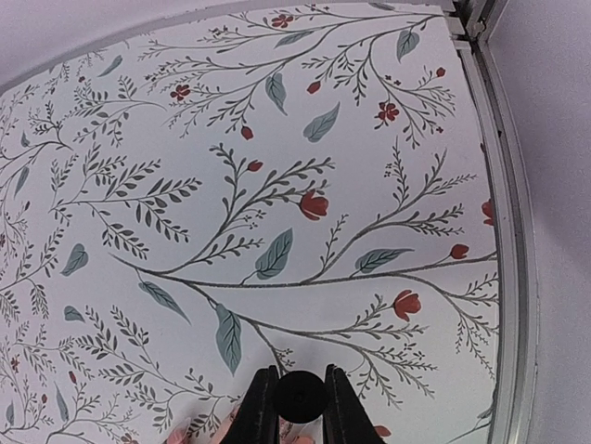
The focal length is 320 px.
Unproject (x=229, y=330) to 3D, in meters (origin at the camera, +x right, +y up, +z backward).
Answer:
(-0.037, -0.060, -0.167)

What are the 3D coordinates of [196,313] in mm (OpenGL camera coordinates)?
(-57, -53, -171)

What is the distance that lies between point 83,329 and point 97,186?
103 mm

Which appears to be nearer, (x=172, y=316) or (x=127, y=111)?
(x=172, y=316)

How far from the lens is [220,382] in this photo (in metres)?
0.161

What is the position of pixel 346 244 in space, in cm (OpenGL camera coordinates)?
(2.7, -1.2, -16.8)

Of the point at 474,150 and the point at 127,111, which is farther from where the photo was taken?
the point at 127,111

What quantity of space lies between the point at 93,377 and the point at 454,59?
335 mm

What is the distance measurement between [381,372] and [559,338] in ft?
0.457

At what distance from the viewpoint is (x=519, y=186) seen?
207mm

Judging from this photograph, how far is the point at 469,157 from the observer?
0.168m

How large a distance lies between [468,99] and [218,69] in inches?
6.78

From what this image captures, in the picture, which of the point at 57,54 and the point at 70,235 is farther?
the point at 57,54

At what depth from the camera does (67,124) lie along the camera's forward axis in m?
0.217

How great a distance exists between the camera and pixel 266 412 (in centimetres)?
6.7

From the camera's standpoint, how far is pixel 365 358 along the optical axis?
0.508 ft

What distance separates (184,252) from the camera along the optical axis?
0.587 ft

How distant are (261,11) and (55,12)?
0.712ft

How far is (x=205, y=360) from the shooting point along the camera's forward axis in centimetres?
16.5

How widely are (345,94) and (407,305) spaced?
13.0cm

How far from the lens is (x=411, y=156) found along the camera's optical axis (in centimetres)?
17.3
